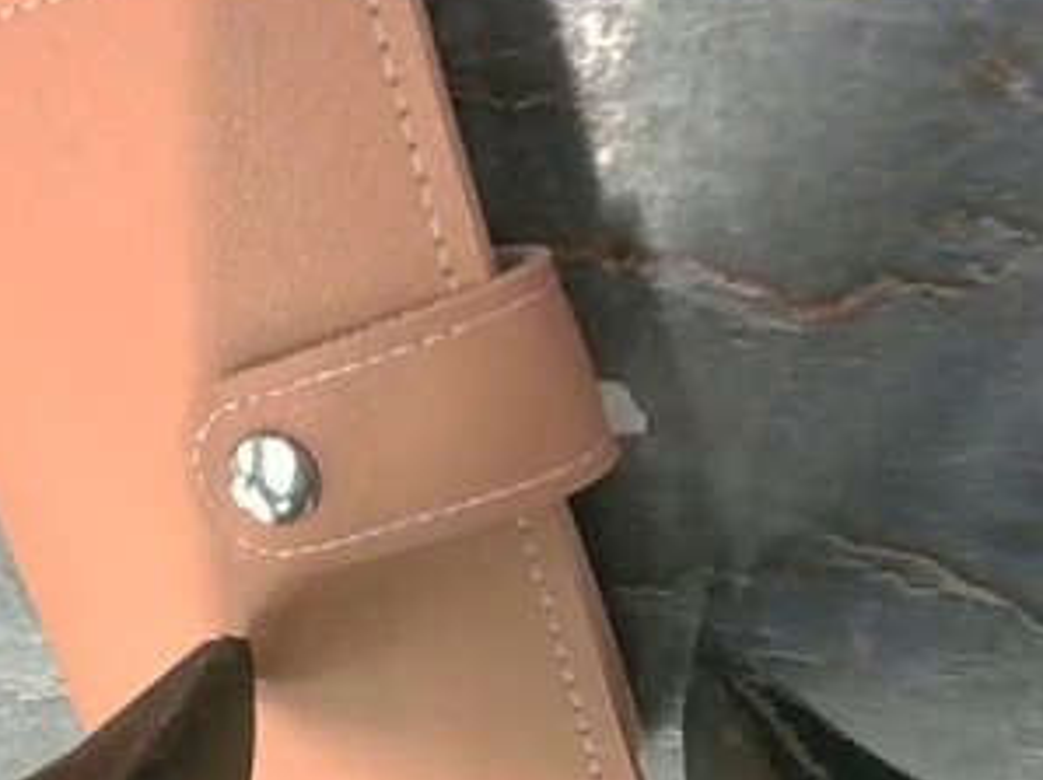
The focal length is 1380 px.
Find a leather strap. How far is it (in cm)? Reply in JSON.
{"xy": [456, 417], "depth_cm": 12.8}
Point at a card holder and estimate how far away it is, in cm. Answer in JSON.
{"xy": [260, 393], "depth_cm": 13.3}
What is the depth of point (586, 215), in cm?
13.5
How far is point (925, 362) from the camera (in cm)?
12.7
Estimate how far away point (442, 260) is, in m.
0.13
